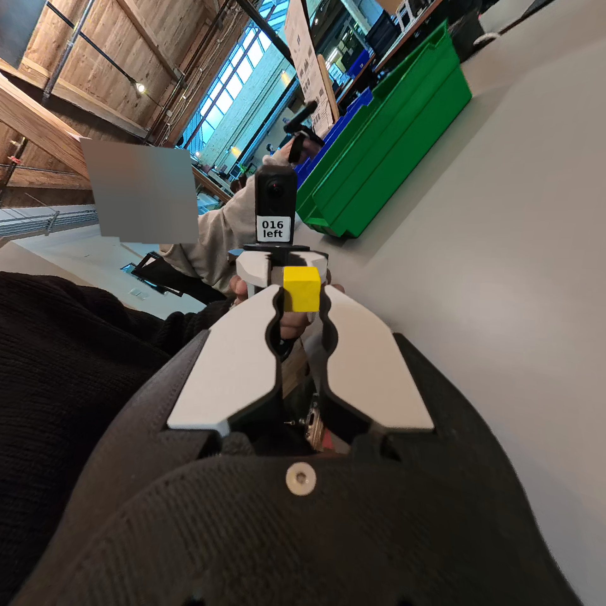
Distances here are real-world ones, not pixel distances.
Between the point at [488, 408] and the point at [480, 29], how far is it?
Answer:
69.9 centimeters
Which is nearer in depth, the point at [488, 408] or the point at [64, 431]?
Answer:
the point at [488, 408]
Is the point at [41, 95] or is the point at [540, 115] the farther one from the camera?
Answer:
the point at [41, 95]
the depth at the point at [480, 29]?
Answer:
47.6 centimeters
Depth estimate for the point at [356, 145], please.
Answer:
35.8 centimeters
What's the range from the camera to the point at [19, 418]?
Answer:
19.7 centimeters
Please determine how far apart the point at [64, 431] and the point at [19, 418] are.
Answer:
3.1 centimeters
